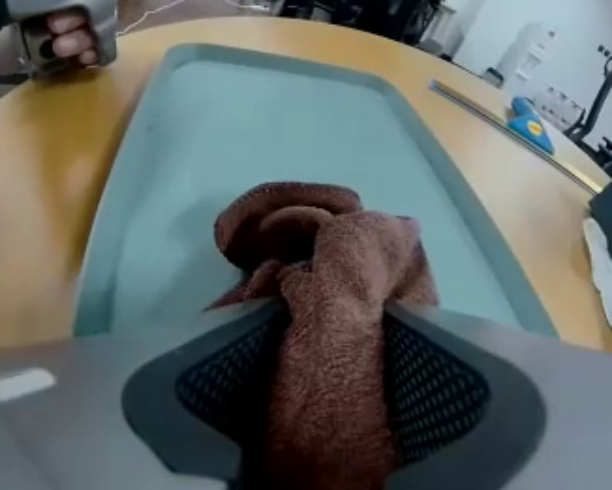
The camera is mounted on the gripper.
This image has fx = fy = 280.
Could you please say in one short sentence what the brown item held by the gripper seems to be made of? It seems to be made of soft, fluffy towelling fabric.
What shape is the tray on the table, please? Rectangular with rounded corners
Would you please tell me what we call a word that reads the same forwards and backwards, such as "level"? A palindrome
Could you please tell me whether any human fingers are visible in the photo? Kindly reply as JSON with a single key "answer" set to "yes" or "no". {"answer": "yes"}
In the actual world, the cloth at (323, 312) is how far from the tray at (248, 128)? about 15.3 cm
How far is the cloth at (323, 312) from where the picture was taken? about 9.5 cm
